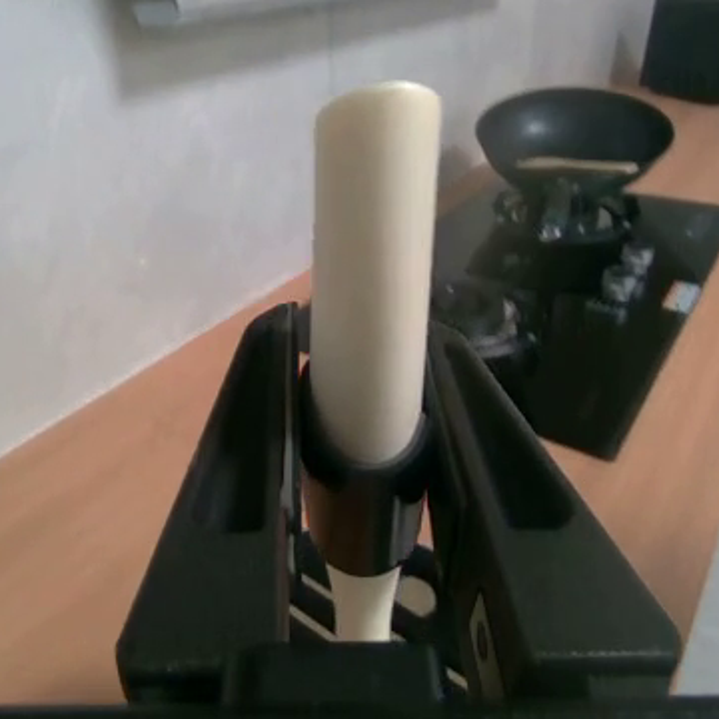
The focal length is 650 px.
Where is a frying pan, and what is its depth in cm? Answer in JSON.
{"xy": [582, 136], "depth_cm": 103.9}
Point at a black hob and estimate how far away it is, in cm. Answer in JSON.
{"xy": [570, 292], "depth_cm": 82.9}
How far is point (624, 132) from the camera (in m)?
1.00
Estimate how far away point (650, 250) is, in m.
0.87
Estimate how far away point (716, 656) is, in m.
1.25
